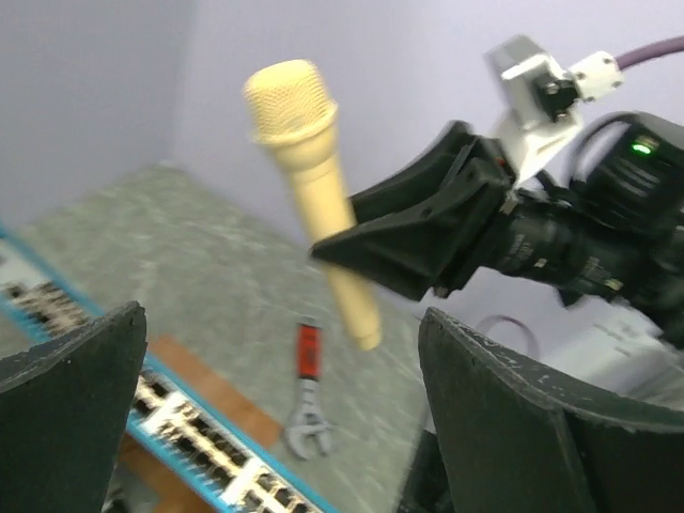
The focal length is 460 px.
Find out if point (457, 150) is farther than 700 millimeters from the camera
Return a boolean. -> False
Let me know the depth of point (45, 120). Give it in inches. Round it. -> 25 inches
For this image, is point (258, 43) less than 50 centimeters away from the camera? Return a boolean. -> False
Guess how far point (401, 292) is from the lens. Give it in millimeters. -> 323 millimeters
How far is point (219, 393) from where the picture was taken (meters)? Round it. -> 0.62 meters
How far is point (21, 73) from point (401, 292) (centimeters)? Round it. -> 59 centimeters
